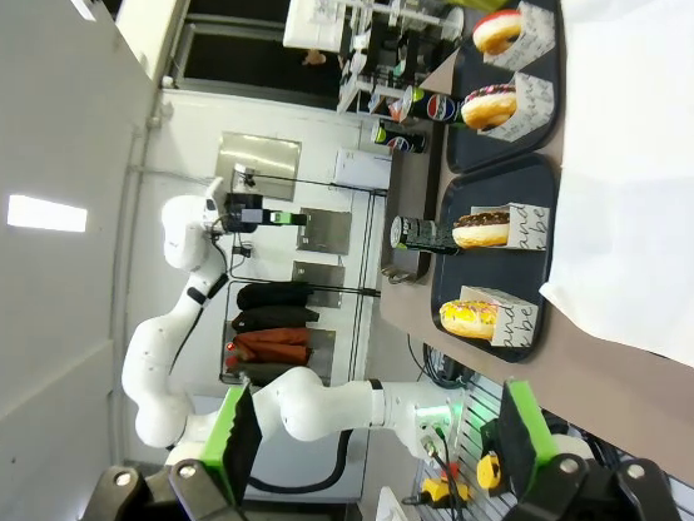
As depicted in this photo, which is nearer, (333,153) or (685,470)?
(685,470)

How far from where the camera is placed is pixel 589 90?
0.386 meters

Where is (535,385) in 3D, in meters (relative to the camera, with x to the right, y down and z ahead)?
(0.218, 0.145, 0.482)

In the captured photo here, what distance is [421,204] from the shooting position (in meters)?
0.949

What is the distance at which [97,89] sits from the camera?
224.2 cm

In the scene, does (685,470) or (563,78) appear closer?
(685,470)

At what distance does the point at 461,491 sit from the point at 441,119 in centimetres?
75.1

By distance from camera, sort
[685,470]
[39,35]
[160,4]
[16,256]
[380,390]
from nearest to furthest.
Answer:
[685,470]
[380,390]
[39,35]
[16,256]
[160,4]

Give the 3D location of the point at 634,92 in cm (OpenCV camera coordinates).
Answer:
(25.2, -15.1, 32.6)

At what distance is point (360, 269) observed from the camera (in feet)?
14.619

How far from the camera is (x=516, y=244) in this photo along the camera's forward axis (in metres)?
0.491

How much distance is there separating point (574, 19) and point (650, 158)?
18.7cm

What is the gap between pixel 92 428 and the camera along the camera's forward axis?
8.935ft

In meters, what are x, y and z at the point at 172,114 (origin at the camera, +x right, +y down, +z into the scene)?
(-1.561, -1.294, 3.701)

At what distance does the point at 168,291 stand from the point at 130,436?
4.486 feet

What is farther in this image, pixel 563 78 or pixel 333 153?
pixel 333 153

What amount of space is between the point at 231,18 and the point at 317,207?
2083 millimetres

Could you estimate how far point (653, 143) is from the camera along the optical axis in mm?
321

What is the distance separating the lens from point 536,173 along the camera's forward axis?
532mm

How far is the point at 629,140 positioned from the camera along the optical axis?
344 millimetres

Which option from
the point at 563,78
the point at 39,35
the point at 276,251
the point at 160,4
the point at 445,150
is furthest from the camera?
the point at 276,251

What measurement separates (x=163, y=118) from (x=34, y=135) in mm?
2083

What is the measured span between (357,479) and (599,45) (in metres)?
4.546
